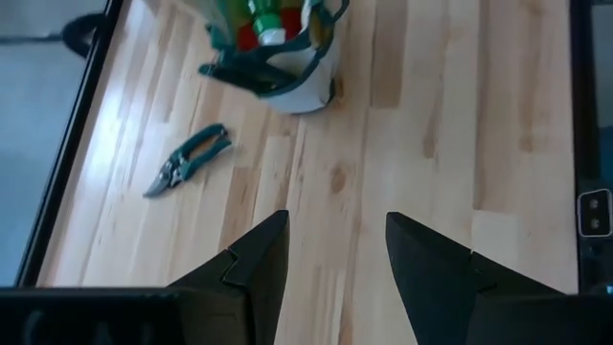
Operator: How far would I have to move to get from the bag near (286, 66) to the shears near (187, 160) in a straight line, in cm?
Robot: 22.6 cm
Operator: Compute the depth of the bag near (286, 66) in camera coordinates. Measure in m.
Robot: About 0.319 m from the camera.
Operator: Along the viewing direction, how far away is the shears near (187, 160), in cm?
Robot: About 45.5 cm from the camera.
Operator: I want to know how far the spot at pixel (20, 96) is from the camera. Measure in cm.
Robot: 203.0 cm.
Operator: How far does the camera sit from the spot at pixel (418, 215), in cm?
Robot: The camera is 35.7 cm from the spot at pixel (418, 215).
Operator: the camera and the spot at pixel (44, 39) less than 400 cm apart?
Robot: yes
